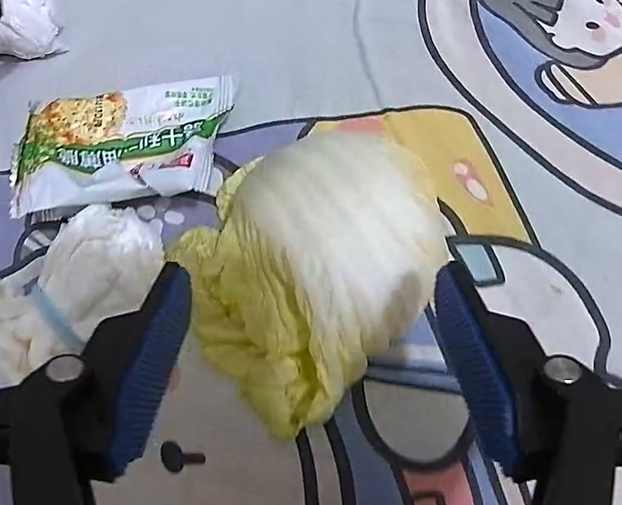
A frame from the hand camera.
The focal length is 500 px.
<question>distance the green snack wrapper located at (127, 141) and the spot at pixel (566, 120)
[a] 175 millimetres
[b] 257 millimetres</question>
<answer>a</answer>
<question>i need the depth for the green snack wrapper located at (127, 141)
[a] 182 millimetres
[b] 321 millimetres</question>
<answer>a</answer>
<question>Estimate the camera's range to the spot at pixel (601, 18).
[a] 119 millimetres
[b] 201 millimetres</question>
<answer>b</answer>
